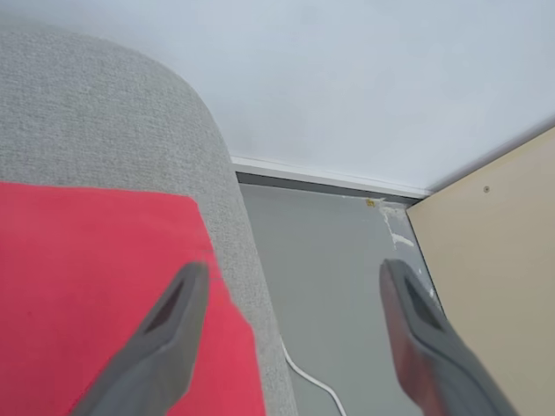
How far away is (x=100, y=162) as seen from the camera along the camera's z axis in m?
0.260

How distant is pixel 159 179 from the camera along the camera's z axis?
11.00 inches

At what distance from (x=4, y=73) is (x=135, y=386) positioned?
24.6 centimetres

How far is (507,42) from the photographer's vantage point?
573 mm

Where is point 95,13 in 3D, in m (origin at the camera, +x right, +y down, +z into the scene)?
(-0.165, -0.176, 0.427)

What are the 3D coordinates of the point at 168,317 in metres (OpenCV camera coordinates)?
(-0.022, 0.022, 0.088)

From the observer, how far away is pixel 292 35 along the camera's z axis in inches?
19.63

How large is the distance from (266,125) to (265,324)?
0.395 metres

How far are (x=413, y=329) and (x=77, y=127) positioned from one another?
240 millimetres

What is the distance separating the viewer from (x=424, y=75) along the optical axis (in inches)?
23.58

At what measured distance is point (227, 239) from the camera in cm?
28.6

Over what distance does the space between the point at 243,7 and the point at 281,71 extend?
9.8 cm

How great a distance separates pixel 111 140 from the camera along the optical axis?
10.79 inches

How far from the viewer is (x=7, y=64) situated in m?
0.259

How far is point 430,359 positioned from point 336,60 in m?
0.512

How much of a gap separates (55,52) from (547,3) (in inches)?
21.31

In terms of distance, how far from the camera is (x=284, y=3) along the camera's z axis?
18.30 inches

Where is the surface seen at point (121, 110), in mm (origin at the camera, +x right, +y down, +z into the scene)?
(-99, -62, 294)
